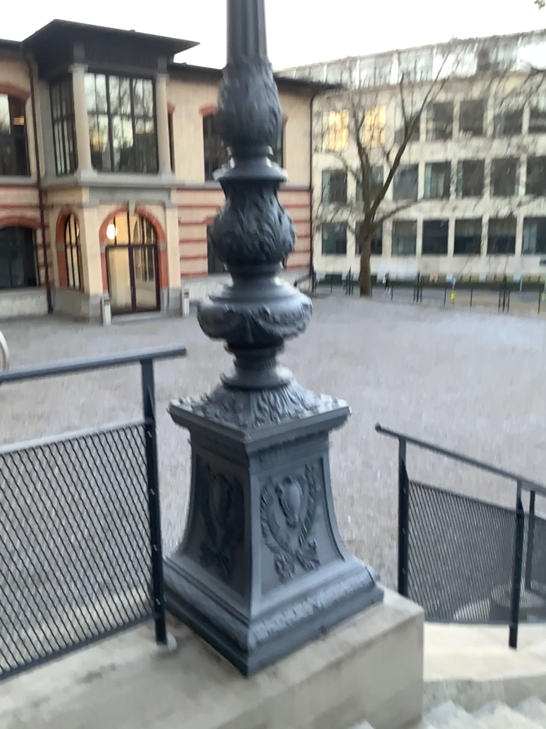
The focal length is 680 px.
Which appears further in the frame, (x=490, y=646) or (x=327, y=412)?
(x=490, y=646)

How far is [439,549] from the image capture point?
10.3 ft

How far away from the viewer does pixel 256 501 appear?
2.25m

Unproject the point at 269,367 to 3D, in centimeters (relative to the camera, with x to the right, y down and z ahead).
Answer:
(-1, 1, 226)

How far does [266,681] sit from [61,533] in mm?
788

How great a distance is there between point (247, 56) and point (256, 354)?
922 millimetres

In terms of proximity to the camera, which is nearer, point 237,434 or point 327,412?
point 237,434

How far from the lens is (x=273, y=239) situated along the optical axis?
2.13m

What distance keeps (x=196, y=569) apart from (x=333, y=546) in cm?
50

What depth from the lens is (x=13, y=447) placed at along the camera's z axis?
1.89 metres

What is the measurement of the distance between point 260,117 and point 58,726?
1.89 m

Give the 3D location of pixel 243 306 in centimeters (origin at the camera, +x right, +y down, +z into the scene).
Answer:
(-9, -18, 215)

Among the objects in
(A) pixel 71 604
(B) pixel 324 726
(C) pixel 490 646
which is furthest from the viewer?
(C) pixel 490 646

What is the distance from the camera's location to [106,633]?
231cm

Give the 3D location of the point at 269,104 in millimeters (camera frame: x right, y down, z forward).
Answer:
(-11, -815, 2110)

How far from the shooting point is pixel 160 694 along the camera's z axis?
2072mm

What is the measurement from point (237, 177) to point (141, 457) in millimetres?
928

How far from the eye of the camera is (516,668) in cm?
340

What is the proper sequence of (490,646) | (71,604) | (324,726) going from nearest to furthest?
1. (71,604)
2. (324,726)
3. (490,646)

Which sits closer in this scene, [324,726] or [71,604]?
[71,604]

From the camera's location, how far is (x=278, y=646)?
2243 millimetres

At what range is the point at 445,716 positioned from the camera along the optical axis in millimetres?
2709

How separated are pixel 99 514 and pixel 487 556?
2148 mm
